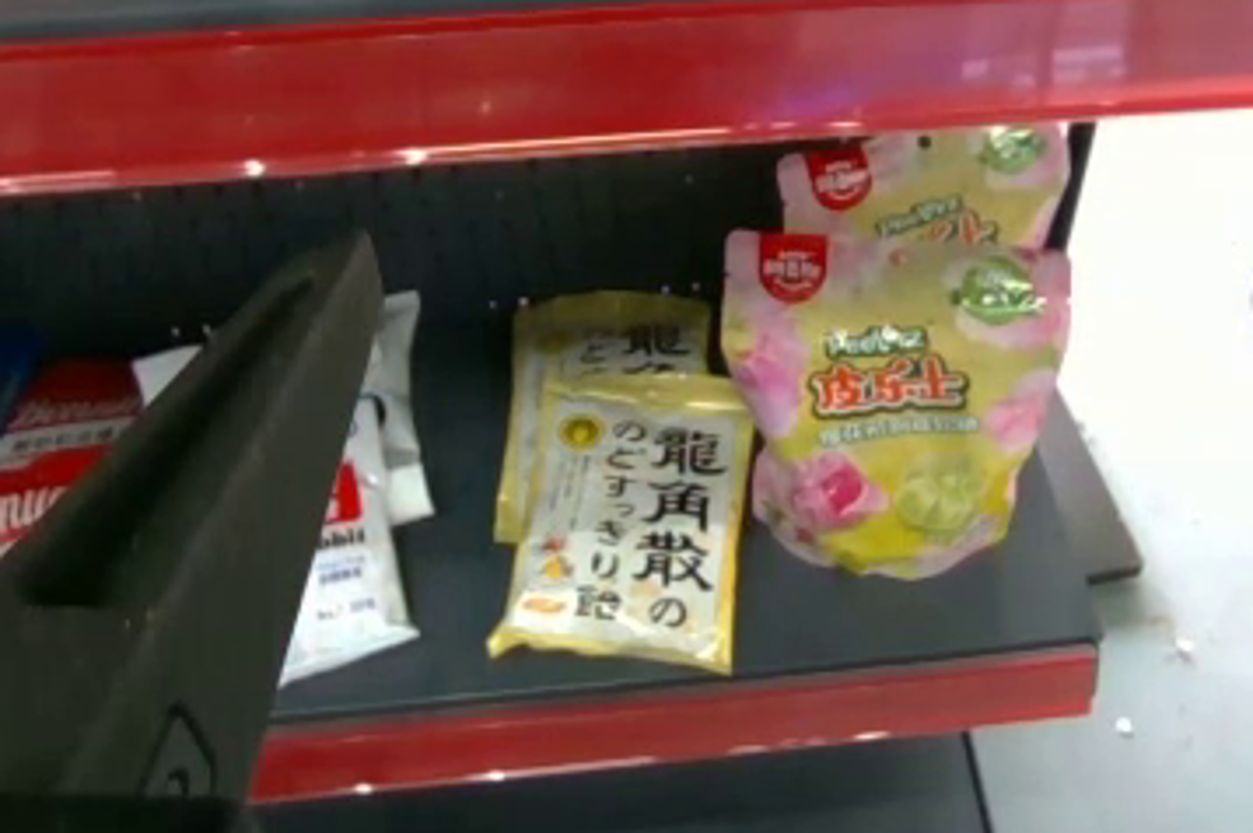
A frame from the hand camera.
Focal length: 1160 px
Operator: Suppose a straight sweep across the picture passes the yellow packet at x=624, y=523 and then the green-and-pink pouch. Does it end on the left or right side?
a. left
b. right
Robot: b. right
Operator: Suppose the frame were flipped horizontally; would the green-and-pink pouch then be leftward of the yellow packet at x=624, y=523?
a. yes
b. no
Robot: a. yes
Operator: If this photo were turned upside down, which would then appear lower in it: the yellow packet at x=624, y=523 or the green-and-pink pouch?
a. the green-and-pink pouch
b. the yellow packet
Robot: a. the green-and-pink pouch
